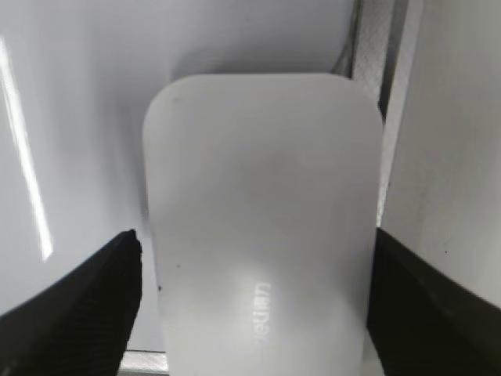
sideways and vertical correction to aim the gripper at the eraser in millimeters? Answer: 3 mm to the right / 22 mm up
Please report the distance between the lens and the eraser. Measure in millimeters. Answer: 102 mm
